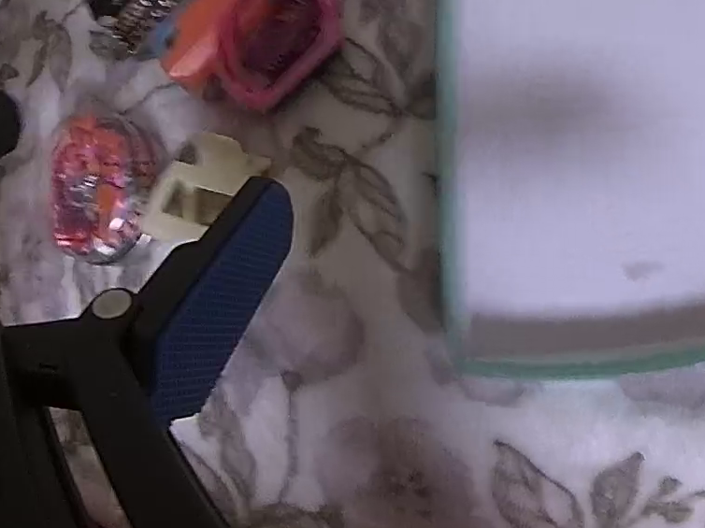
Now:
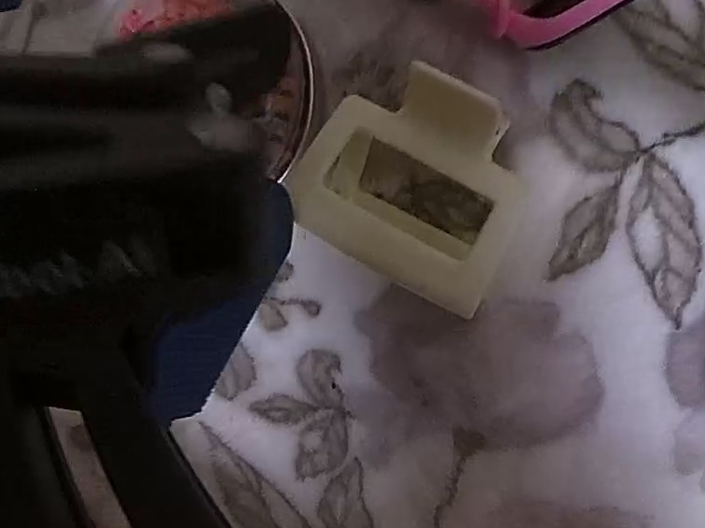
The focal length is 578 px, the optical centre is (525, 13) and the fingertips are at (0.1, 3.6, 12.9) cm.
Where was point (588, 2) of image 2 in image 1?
[290, 76]
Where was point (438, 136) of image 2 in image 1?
[221, 175]
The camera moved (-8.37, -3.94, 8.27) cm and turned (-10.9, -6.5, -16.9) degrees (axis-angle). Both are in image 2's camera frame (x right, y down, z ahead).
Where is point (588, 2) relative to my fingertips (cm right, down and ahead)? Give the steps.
In image 1: (290, 76)
Lens distortion: too large to triangulate
Depth ≈ 14.4 cm
Right of the camera = (x − centre x) × depth / focal length = (588 − 525) × 14.4 / 578 = 1.6 cm
Down from the camera = (y − centre y) × depth / focal length = (2 − 13) × 14.4 / 578 = -0.3 cm
From the fingertips = (right, down, depth) − fingertips = (1.6, -0.3, 14.4) − (0.1, 3.6, 12.9) = (1.5, -3.9, 1.5) cm
Is that point where the fingertips would close? no
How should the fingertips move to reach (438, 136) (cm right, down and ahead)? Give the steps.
In image 1: (221, 175)
Lens distortion: significant, but it mostly cancels in the depth
With the camera's turn undone = (221, 175) rotated by (10.9, 6.5, 16.9) degrees = (289, -21)
Disparity in y = -21 − 136 = -157 px
Pixels from centre = -21 − 13 = -34 px
Depth = (focal length × move down − pixels from centre × move ahead) / disparity = (578 × (-3.94) − (-34) × 8.27) / (-157) = (-2277.32 − (-281.18)) / (-157) = -1996.14 / (-157) = 12.7 cm
Right of the camera = (x − centre x) × depth / focal length = (438 − 525) × 12.7 / 578 = -1.9 cm
Down from the camera = (y − centre y) × depth / focal length = (136 − 13) × 12.7 / 578 = 2.7 cm
From the fingertips = (right, down, depth) − fingertips = (-1.9, 2.7, 12.7) − (0.1, 3.6, 12.9) = (-2.0, -0.9, -0.2) cm
Is that point where the fingertips would close? maybe
